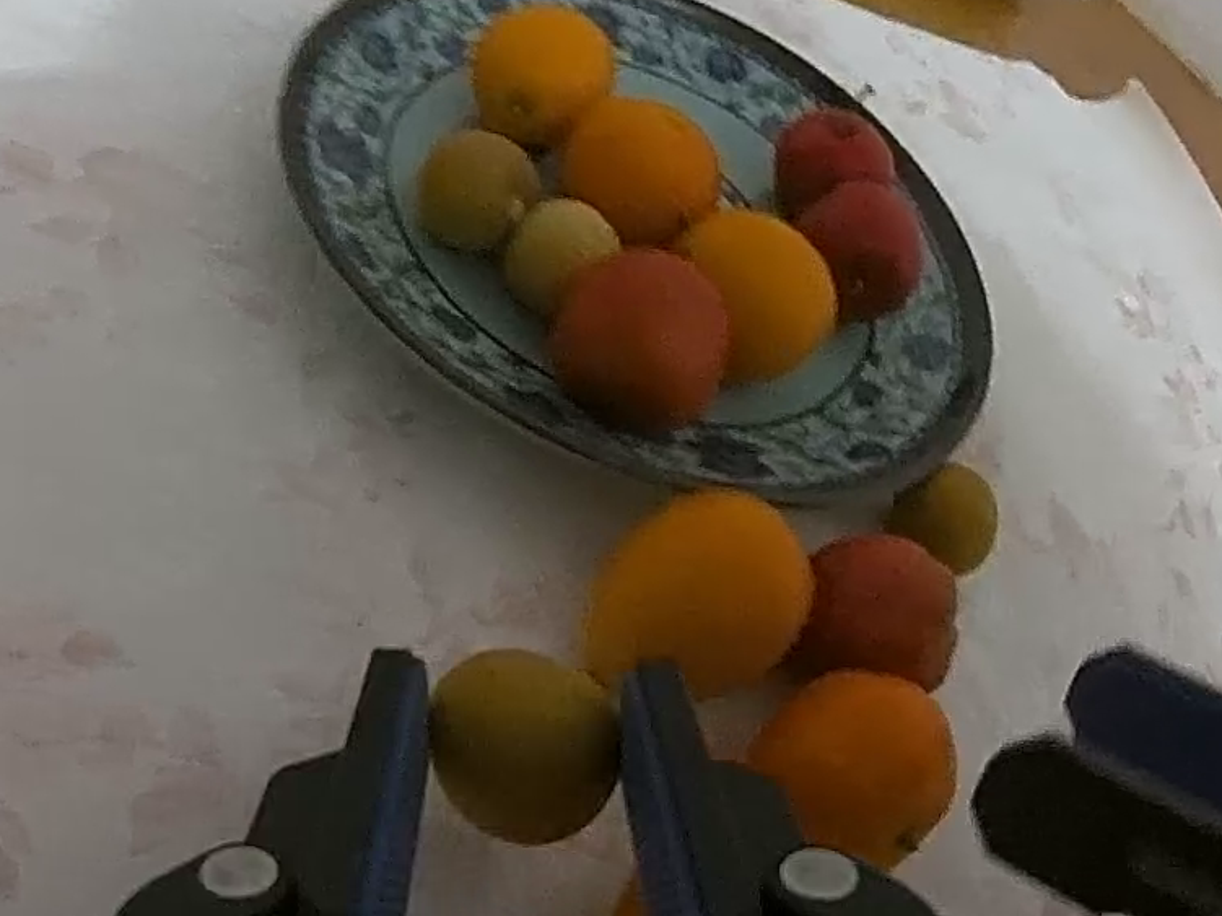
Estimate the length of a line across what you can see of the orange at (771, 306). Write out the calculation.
Real size ≈ 3.2 cm
Endpoints: (737, 211), (793, 366)
Size in pixels = √((793 - 737)² + (366 - 211)²) = 165 px
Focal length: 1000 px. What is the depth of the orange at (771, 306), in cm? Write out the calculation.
Depth = focal length · real size / size in pixels = 1000 · 3.2 / 165 = 19.4 cm
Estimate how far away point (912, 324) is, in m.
0.232
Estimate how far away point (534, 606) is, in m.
0.169
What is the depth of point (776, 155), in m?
0.239
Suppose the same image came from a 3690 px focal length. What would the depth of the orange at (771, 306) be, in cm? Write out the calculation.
Depth = focal length · real size / size in pixels = 3690 · 3.2 / 165 = 71.6 cm
